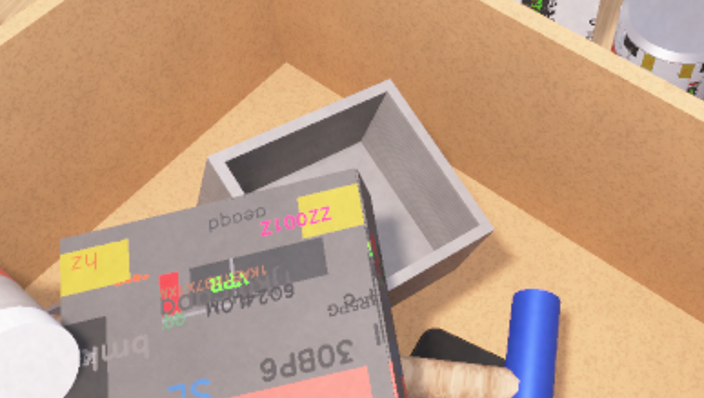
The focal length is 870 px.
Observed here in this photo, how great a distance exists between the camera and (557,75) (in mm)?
454

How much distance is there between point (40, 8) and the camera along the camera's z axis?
0.476 metres

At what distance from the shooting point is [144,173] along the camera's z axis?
1.995 feet

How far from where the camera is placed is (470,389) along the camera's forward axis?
1.456 ft

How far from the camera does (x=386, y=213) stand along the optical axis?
0.512 m

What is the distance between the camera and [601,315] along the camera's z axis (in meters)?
0.531

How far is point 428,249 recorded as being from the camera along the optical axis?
0.509 m

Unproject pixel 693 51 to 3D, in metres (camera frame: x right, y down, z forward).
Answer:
(0.205, -0.088, 0.503)

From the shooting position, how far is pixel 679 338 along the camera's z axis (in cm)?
51.7

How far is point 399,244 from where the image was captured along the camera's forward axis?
506 mm
